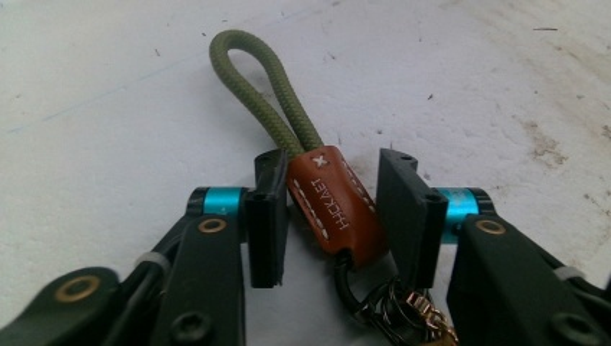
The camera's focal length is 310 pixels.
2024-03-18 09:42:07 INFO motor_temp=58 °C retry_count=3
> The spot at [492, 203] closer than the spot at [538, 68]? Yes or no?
Yes.
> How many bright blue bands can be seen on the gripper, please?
Two
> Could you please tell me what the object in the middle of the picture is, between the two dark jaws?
A keychain with a leather sleeve
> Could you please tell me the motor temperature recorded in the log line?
58 °C
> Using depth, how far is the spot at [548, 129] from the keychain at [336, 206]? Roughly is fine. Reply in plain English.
Close to 10 centimeters.
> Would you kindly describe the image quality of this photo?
The photo is a little soft and grainy, with the nearest parts of the gripper slightly blurred.
